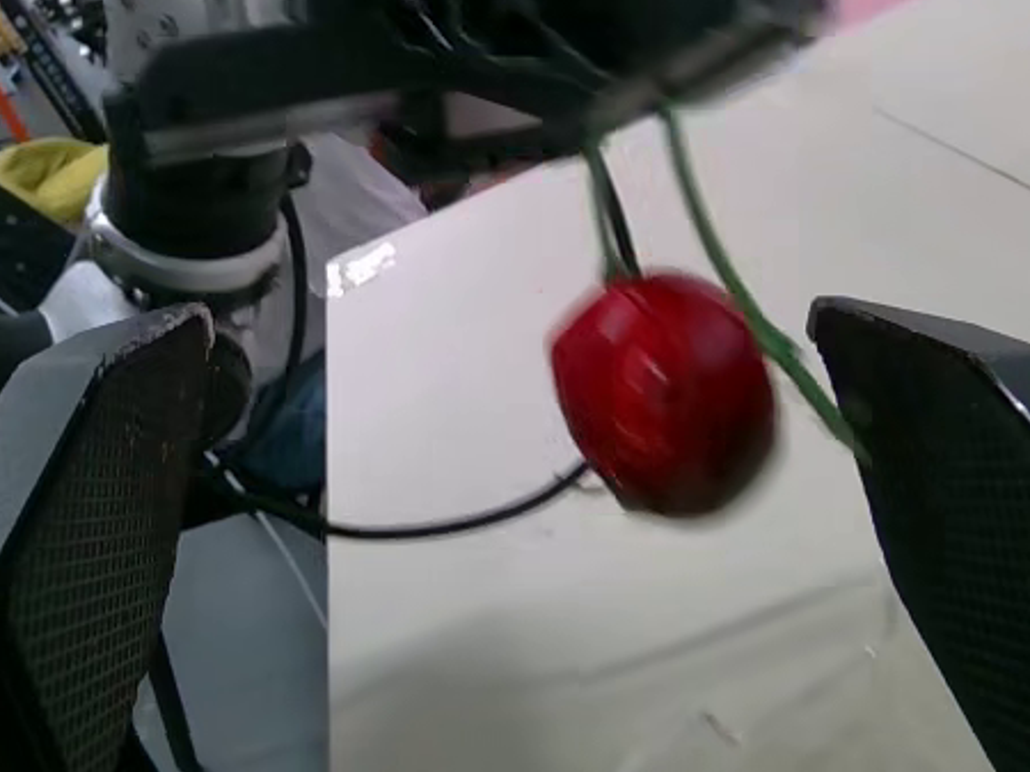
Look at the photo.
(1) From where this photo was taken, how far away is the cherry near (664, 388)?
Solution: 9.0 cm
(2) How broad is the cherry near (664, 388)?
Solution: 2.1 cm
